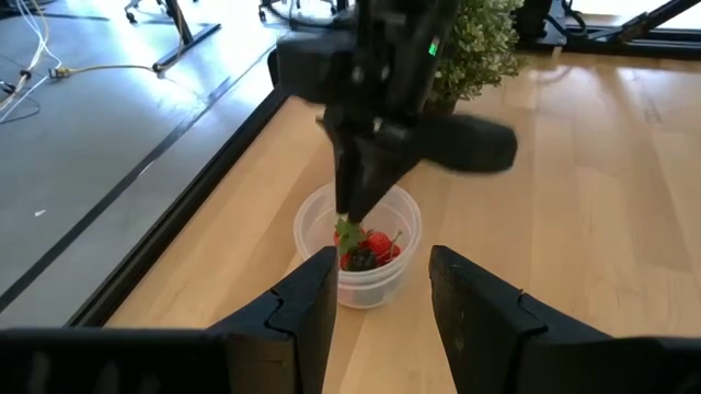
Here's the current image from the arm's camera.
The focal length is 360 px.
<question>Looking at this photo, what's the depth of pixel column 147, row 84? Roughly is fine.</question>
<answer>238 cm</answer>
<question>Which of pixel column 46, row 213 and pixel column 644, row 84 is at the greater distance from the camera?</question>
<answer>pixel column 46, row 213</answer>
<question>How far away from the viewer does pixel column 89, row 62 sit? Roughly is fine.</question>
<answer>266 cm</answer>
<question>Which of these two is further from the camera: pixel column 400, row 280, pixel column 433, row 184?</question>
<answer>pixel column 433, row 184</answer>
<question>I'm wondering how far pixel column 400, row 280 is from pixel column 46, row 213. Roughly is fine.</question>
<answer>197 cm</answer>
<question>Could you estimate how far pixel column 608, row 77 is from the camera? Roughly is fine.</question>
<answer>56 cm</answer>
